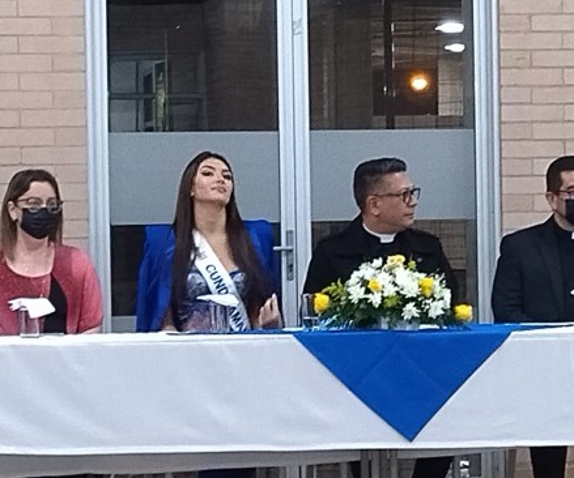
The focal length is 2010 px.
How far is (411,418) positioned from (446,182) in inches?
86.8

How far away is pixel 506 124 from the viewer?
9007mm

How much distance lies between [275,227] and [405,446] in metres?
2.08

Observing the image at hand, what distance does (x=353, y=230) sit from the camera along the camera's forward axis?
8.19m

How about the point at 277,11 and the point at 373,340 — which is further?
the point at 277,11

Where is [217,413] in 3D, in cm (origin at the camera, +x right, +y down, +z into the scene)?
(-25, 62, 717)

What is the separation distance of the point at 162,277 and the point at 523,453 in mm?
1994

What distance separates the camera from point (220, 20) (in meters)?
9.05

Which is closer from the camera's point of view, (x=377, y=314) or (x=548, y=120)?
(x=377, y=314)

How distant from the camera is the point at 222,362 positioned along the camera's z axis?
7.15m

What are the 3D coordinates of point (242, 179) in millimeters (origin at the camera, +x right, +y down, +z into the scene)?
(-200, -267, 9023)

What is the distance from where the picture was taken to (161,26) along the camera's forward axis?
29.6 feet

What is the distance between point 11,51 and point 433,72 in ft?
6.30

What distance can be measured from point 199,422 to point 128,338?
1.28 ft

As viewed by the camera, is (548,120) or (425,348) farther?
(548,120)

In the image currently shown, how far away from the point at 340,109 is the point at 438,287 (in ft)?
6.62

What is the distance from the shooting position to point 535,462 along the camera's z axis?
26.0 feet

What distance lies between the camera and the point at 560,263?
819 cm

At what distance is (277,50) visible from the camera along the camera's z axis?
9057 mm

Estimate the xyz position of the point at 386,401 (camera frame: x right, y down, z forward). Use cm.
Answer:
(36, 58, 719)

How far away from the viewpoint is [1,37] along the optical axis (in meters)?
8.73
